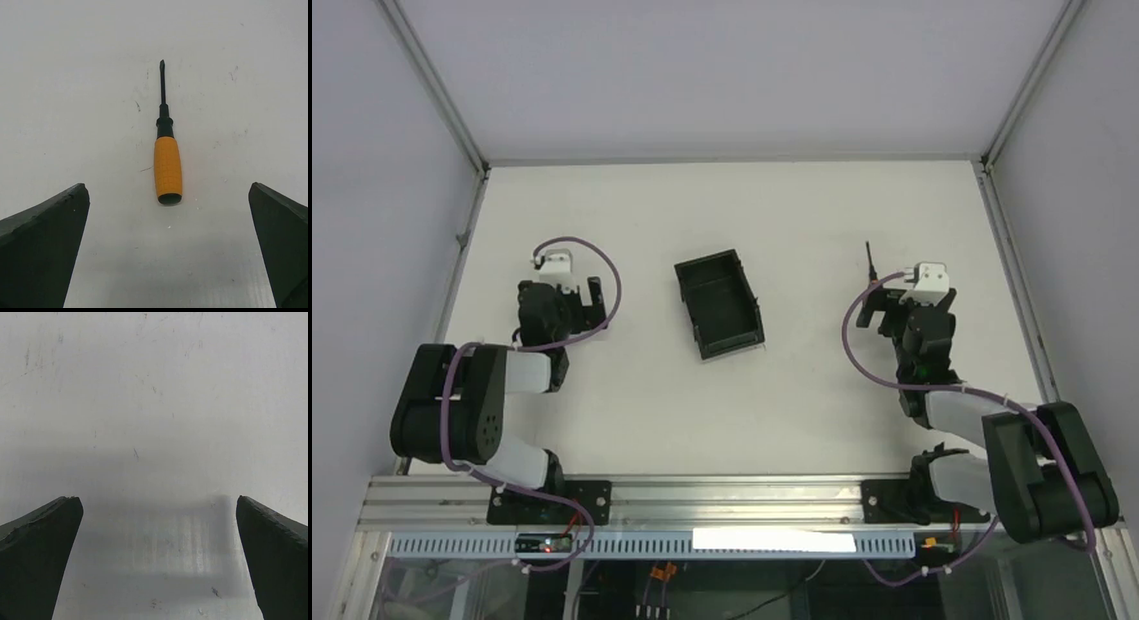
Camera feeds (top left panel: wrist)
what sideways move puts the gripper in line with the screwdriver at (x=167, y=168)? 0.1 inches to the left
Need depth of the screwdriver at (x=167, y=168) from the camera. 8.6 inches
